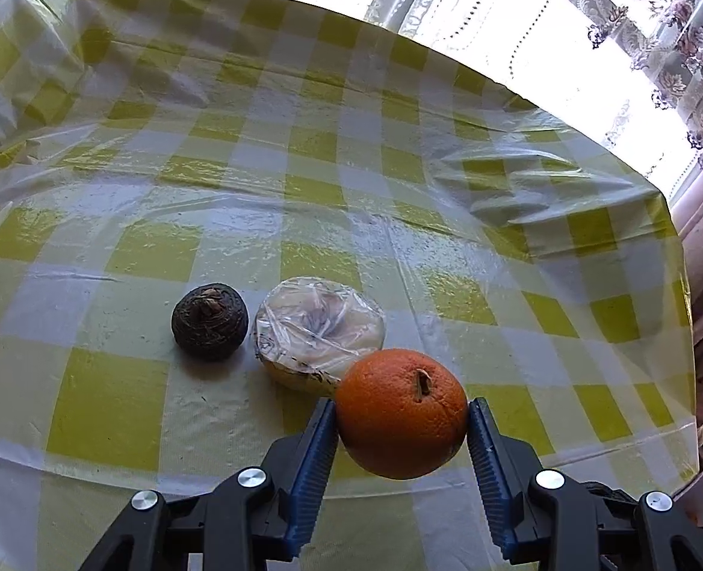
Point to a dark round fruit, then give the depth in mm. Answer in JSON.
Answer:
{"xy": [210, 322], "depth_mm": 165}

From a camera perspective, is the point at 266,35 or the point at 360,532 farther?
the point at 266,35

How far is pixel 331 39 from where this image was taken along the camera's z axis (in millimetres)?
451

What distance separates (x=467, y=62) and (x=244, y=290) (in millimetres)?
583

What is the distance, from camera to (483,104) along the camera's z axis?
1.746ft

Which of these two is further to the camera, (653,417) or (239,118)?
(239,118)

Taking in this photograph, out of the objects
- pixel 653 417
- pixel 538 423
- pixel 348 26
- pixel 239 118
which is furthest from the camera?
pixel 348 26

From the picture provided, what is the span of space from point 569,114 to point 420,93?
420 millimetres

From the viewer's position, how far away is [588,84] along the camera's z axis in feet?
1.961

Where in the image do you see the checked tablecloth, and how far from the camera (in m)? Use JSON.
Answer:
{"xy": [222, 171], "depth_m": 0.309}

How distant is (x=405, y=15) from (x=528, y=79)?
26.2 centimetres

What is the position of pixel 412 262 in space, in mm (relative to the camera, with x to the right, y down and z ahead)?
(49, -19, 299)

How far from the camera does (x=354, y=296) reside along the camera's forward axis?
187mm

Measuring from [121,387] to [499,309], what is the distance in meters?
0.279

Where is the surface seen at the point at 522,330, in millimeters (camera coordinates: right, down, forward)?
(141, 36, 283)

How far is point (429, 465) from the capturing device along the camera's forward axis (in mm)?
103

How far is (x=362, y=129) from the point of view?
445 mm

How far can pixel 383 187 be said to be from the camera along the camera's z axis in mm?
392

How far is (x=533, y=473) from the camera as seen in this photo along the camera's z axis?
0.073 metres

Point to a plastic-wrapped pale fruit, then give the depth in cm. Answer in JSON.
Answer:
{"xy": [319, 331], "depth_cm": 16.9}
